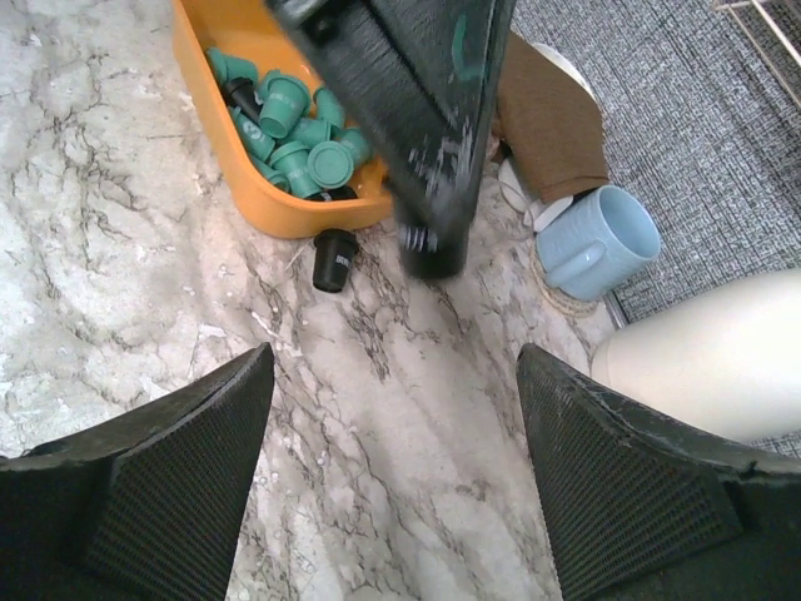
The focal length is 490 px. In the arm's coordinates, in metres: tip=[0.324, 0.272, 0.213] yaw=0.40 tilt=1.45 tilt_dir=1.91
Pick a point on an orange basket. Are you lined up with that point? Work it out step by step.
Orange basket: at (240, 28)
Where the gripper would land, going straight down: (231, 485)
Error right in the picture: about -0.072 m
Error up in the picture: about 0.393 m
Picture right, in the arm's axes = (cos(yaw), sin(yaw)) = (cos(0.40), sin(0.40)) = (0.921, 0.389)
Picture up, in the arm's axes = (-sin(yaw), cos(yaw)) = (-0.389, 0.921)
Move = error right * picture right + error up * picture up = -0.072 * (0.921, 0.389) + 0.393 * (-0.389, 0.921) = (-0.219, 0.334) m
Goal = tip + move = (0.324, 0.272) + (-0.219, 0.334) = (0.105, 0.606) m
Distance to move = sqrt((-0.219)^2 + 0.334^2) = 0.399 m
Lined up (within 0.02 m)? 0.399 >= 0.02, so no
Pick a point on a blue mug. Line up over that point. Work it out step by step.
Blue mug: at (605, 238)
Where the gripper would land, going straight down: (231, 485)
Error right in the picture: about 0.287 m
Error up in the picture: about 0.240 m
Picture right, in the arm's axes = (cos(yaw), sin(yaw)) = (cos(0.40), sin(0.40)) = (0.921, 0.389)
Picture up, in the arm's axes = (-sin(yaw), cos(yaw)) = (-0.389, 0.921)
Move = error right * picture right + error up * picture up = 0.287 * (0.921, 0.389) + 0.240 * (-0.389, 0.921) = (0.171, 0.333) m
Goal = tip + move = (0.324, 0.272) + (0.171, 0.333) = (0.495, 0.605) m
Distance to move = sqrt(0.171^2 + 0.333^2) = 0.374 m
Lined up already (within 0.02 m)? 0.374 >= 0.02, so no
